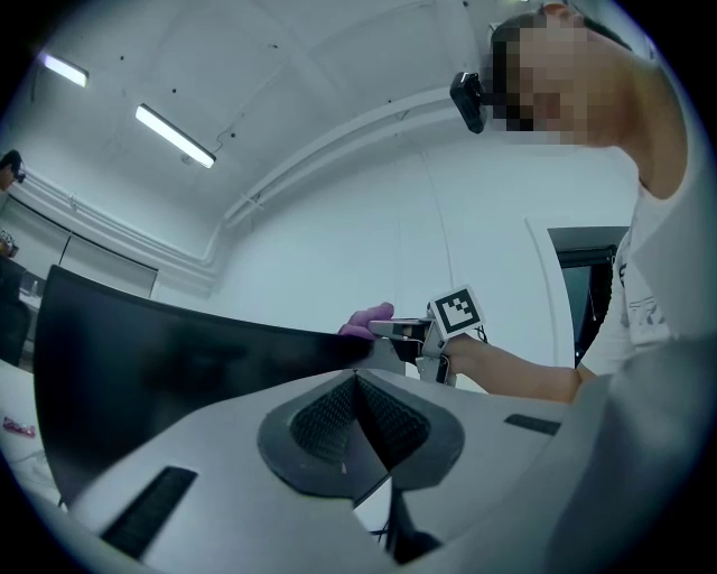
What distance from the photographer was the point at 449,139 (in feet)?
3.894

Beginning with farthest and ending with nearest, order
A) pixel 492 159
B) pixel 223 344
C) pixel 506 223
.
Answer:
pixel 492 159
pixel 506 223
pixel 223 344

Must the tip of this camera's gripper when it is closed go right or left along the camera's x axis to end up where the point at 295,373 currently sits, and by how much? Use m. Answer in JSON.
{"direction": "left", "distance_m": 0.082}

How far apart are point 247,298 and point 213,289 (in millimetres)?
1445

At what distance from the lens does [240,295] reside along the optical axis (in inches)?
81.40

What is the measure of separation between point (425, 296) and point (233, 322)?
37.58 inches

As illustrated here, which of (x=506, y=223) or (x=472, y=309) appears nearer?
(x=472, y=309)

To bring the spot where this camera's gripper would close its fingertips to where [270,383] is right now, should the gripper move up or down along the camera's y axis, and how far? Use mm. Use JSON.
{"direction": "down", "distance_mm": 53}

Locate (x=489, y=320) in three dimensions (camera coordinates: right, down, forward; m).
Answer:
(0.683, 0.172, 0.737)

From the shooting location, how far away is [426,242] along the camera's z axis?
1035mm

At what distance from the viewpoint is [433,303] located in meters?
0.233

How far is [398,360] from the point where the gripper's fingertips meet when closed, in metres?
0.323

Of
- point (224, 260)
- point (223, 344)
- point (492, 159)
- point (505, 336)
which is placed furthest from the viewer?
point (224, 260)

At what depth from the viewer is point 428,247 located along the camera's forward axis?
1020mm

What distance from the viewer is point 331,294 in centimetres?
129.4

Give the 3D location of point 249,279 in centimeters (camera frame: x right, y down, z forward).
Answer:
(-143.6, -9.6, 204.6)

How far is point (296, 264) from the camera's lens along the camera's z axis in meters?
1.621

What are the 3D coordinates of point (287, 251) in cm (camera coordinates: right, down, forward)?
(-76.6, -39.0, 177.6)

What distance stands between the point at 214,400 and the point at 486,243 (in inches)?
47.75

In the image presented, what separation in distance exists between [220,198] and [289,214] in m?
1.757

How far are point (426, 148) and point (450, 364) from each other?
1857 mm

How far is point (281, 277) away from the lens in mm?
1683

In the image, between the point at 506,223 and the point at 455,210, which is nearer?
the point at 506,223

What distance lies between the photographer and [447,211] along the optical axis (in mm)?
1018

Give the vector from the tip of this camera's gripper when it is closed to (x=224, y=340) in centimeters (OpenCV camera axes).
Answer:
(-13.5, -0.2, 2.5)

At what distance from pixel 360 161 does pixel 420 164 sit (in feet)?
2.487

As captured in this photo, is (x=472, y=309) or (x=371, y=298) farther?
(x=371, y=298)
